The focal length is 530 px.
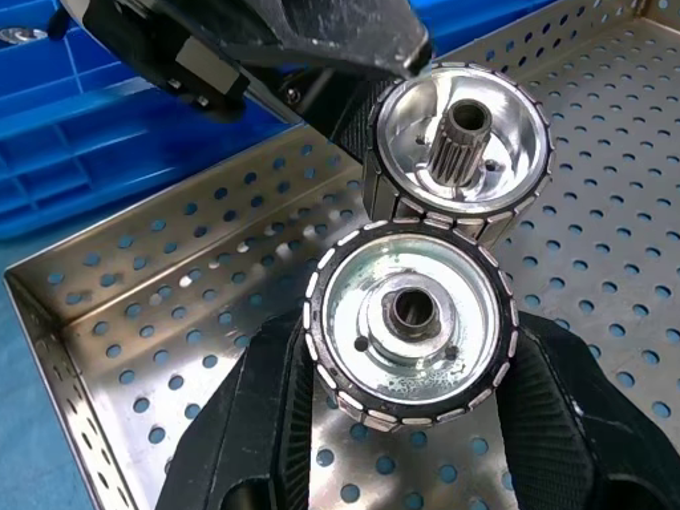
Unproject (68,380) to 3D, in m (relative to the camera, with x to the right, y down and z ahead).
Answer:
(-0.094, 0.044, 0.179)

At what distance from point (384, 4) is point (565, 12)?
0.28m

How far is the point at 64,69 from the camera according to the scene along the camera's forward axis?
11.91 inches

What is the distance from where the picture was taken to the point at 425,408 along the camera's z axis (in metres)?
0.08

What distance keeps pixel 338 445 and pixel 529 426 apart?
0.10 m

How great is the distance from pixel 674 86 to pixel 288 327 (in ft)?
0.97

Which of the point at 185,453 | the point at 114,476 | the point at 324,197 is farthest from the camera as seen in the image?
the point at 324,197

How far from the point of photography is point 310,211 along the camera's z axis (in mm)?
243

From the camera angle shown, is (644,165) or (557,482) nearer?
(557,482)

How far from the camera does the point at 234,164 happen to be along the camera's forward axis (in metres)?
0.21

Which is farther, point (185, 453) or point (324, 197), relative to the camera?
point (324, 197)

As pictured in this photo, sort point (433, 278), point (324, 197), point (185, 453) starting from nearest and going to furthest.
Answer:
1. point (185, 453)
2. point (433, 278)
3. point (324, 197)

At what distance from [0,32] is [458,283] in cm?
34.5

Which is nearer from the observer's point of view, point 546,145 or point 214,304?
point 546,145

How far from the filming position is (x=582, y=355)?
78 millimetres

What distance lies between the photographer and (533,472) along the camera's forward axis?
76 mm

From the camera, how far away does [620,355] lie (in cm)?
18.9

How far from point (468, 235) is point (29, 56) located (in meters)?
0.30

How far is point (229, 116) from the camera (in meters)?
0.14

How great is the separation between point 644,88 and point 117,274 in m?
0.29

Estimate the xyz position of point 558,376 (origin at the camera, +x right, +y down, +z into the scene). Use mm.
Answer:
(31, 17, 72)

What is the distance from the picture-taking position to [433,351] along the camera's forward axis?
0.08m

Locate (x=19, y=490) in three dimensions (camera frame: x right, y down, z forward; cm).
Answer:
(-10.7, 7.9, 17.0)
